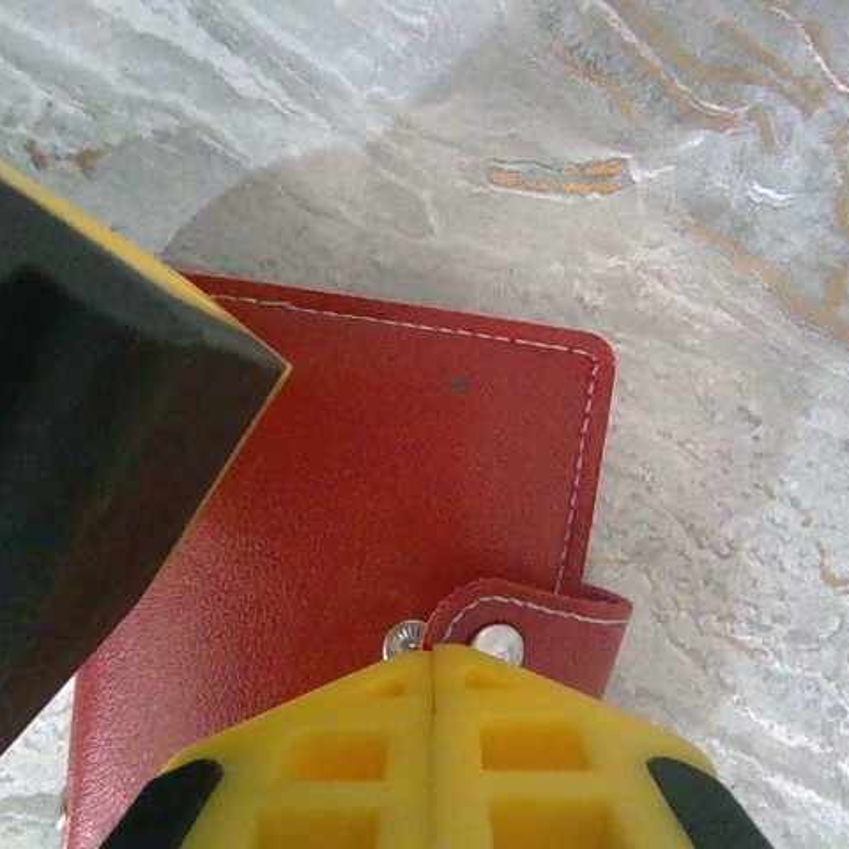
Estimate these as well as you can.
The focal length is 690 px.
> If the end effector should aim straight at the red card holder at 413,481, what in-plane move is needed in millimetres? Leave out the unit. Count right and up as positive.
[-3, 18]
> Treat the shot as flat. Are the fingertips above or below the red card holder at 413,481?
below
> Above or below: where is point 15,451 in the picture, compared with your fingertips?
above
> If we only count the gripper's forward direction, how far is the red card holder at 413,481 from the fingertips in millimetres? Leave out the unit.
24
